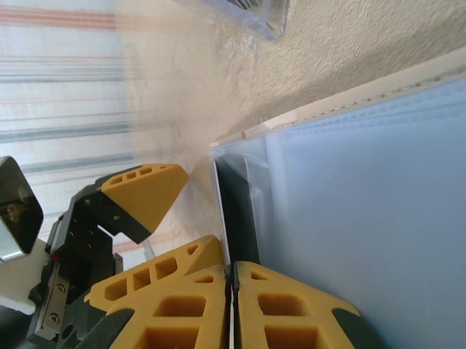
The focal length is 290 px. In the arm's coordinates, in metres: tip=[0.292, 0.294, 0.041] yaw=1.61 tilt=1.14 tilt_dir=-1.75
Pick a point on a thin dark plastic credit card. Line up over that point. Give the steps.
Thin dark plastic credit card: at (239, 210)
Going straight down, the gripper lands at: (291, 259)
Offset right in the picture: about -0.042 m
Offset up in the picture: about 0.003 m
Picture right, in the arm's axes = (cos(yaw), sin(yaw)) = (cos(1.61), sin(1.61)) = (-0.039, 0.999)
Picture up, in the arm's axes = (-sin(yaw), cos(yaw)) = (-0.999, -0.039)
Move = offset right * picture right + offset up * picture up = -0.042 * (-0.039, 0.999) + 0.003 * (-0.999, -0.039) = (-0.001, -0.042) m
Target = tip + move = (0.292, 0.294) + (-0.001, -0.042) = (0.291, 0.252) m
Distance to move = sqrt((-0.001)^2 + (-0.042)^2) = 0.042 m
Lined up before moving (within 0.02 m)? 0.042 >= 0.02, so no
